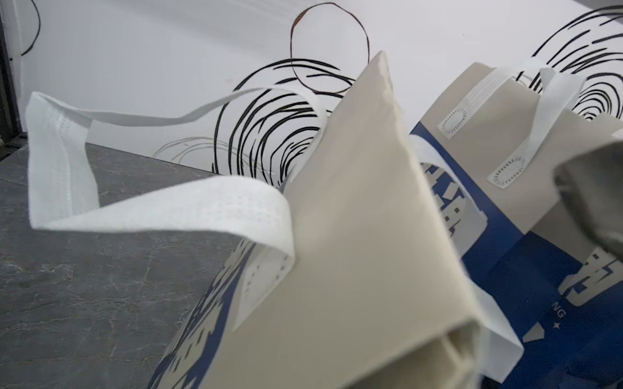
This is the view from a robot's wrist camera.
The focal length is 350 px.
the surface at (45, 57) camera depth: 51.5 centimeters.
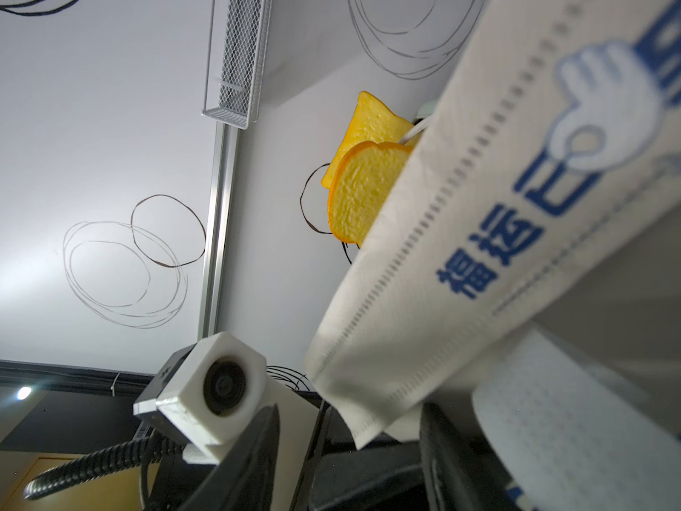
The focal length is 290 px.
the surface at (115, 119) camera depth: 40.8 centimeters.
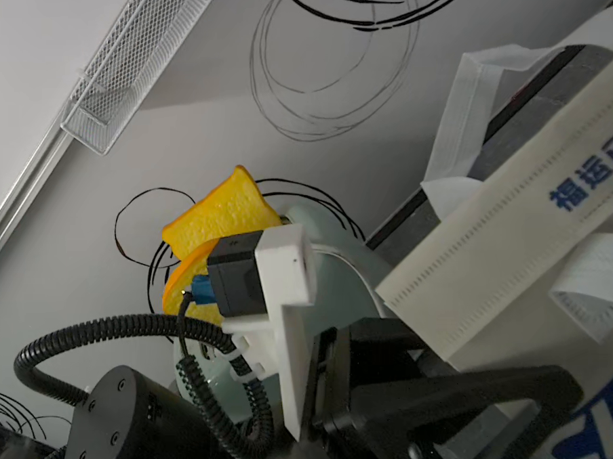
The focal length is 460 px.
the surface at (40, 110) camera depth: 45.7 centimeters.
